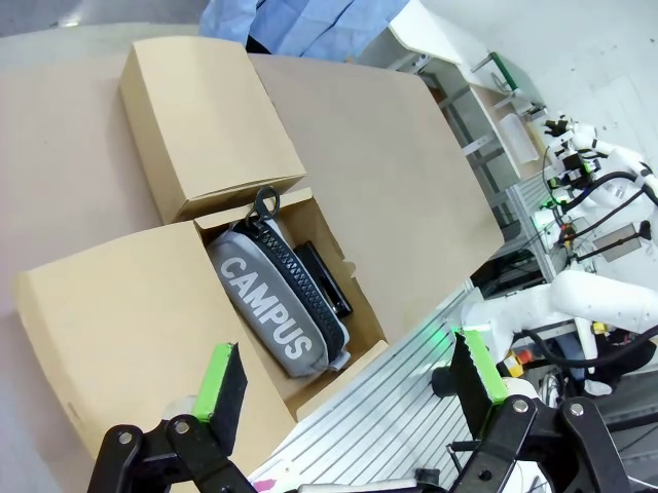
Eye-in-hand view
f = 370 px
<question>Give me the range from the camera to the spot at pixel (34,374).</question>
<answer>Roughly 29 cm.</answer>
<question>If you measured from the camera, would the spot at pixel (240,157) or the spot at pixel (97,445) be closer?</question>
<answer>It's the spot at pixel (97,445).</answer>
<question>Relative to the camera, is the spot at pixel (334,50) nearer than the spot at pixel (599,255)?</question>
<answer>yes</answer>
